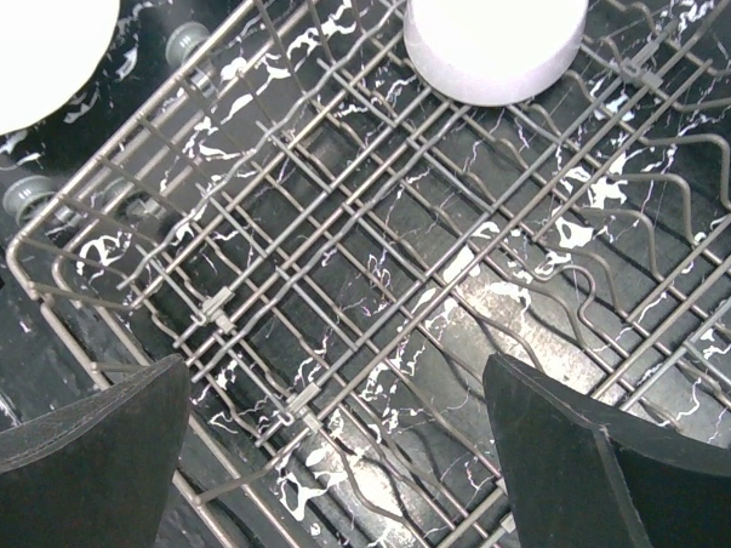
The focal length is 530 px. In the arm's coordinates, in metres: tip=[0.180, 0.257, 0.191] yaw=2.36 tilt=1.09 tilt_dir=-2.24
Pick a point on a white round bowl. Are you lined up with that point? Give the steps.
White round bowl: pixel (495, 43)
Where the gripper would land if lowered straight down: (400, 385)
Error right in the picture ≈ 0.063 m
Error up in the picture ≈ 0.182 m
Picture right, in the arm's axes = (cos(yaw), sin(yaw)) = (cos(2.36), sin(2.36)) = (-0.710, 0.704)
Picture up, in the arm's axes = (-sin(yaw), cos(yaw)) = (-0.704, -0.710)
Move = error right · picture right + error up · picture up = 0.063 · (-0.710, 0.704) + 0.182 · (-0.704, -0.710) = (-0.173, -0.085) m
New position = tip + move = (0.180, 0.257) + (-0.173, -0.085) = (0.007, 0.172) m
Length of the move = √((-0.173)² + (-0.085)²) = 0.193 m
Lined up (within 0.02 m)? 0.193 ≥ 0.02, so no
